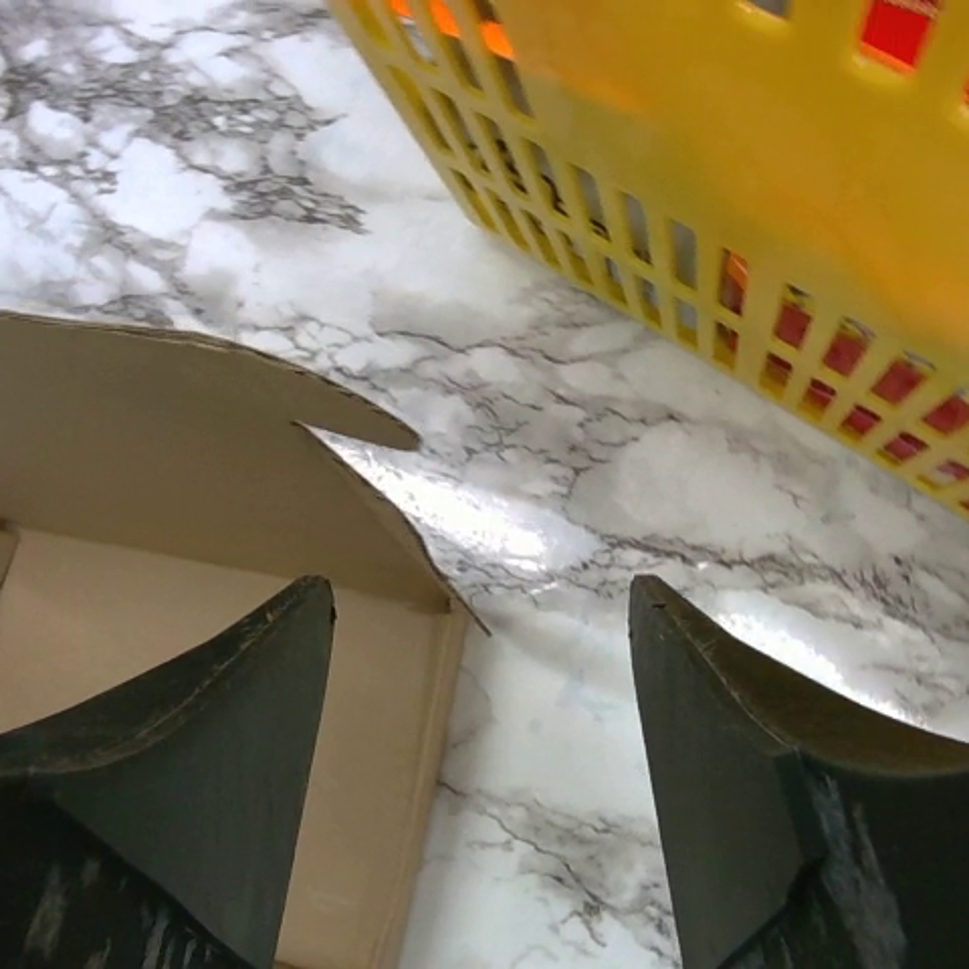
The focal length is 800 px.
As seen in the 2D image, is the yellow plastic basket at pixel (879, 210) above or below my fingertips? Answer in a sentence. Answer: In the 2D image, the yellow plastic basket at pixel (879, 210) is above the fingertips.
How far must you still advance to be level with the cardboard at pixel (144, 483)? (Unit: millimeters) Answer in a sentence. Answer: In the gripper's forward direction, the gap from the tips to the cardboard at pixel (144, 483) measures 52 mm.
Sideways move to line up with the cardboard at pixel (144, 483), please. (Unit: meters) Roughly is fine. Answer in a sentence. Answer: The lateral offset of the cardboard at pixel (144, 483) from the gripper fingertips is 0.09 m to the left.
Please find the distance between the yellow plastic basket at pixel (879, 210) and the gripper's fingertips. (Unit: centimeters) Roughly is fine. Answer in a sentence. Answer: The distance separating the yellow plastic basket at pixel (879, 210) from the fingertips is 10 cm.
